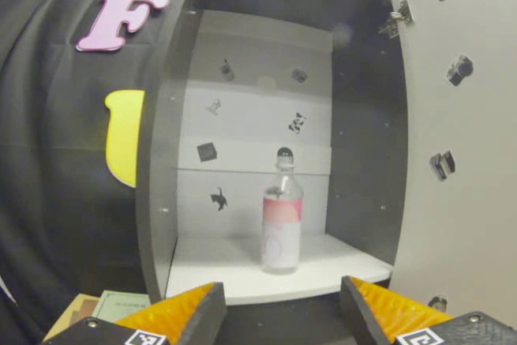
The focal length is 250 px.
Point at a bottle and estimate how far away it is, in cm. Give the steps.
Pixel: (282, 196)
Opposite edges: (262, 209), (301, 212)
Apparent size = √((301 - 262)² + (212 - 209)²) = 39 px
Physical size ≈ 5.9 cm
Depth = focal length · physical size / apparent size = 250 · 5.9 / 39 = 37.8 cm
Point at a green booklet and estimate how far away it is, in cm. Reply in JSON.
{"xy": [121, 303], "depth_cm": 43.9}
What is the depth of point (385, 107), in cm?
44.5
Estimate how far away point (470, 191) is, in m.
0.254
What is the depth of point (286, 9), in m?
0.531
